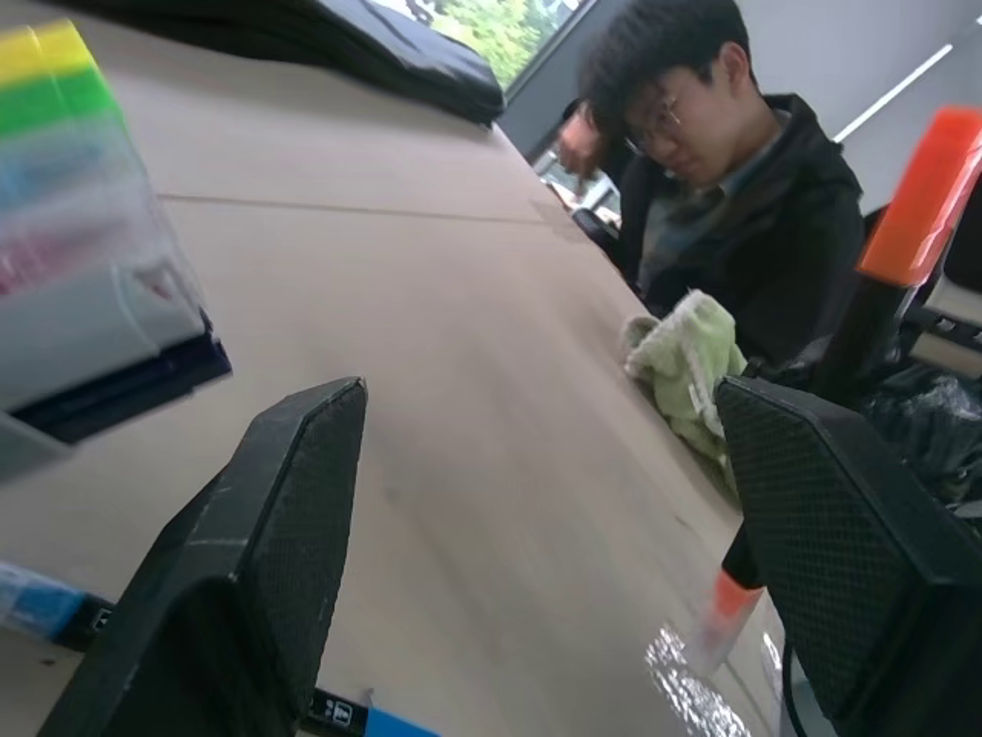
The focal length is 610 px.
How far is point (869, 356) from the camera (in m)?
0.139
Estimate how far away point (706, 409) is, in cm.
49.3
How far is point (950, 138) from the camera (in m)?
0.113
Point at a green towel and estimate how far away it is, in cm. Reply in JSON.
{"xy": [683, 352], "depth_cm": 48.3}
